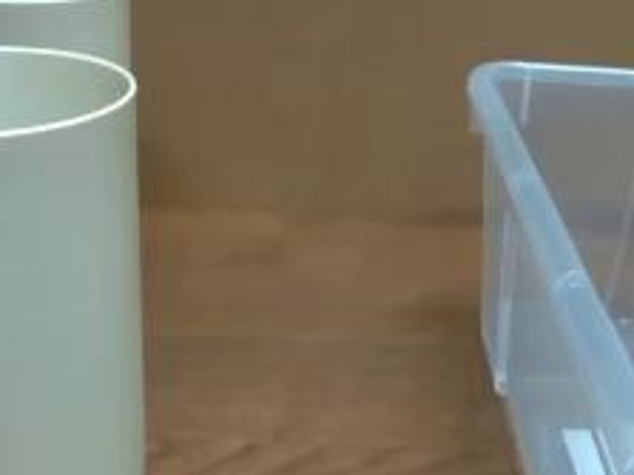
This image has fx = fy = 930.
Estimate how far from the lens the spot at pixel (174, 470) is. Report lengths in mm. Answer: ~382mm
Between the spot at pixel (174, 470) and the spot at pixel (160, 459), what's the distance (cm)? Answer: ~1.0cm
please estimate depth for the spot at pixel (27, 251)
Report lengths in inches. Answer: ~10.2in
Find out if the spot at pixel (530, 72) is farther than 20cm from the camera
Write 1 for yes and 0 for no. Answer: 1
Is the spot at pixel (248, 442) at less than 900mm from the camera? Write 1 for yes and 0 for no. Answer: 1
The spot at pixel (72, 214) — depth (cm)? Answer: ~26.3cm
